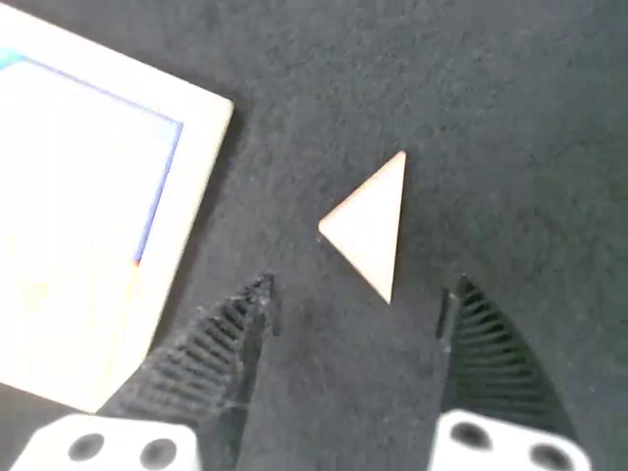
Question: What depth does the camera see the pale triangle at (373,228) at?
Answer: Roughly 5.9 in.

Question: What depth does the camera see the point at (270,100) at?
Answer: Roughly 5.5 in.

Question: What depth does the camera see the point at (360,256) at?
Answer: Roughly 6.0 in.

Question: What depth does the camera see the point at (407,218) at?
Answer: Roughly 5.9 in.

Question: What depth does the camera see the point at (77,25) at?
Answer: Roughly 5.3 in.

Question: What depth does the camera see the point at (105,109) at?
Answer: Roughly 5.4 in.

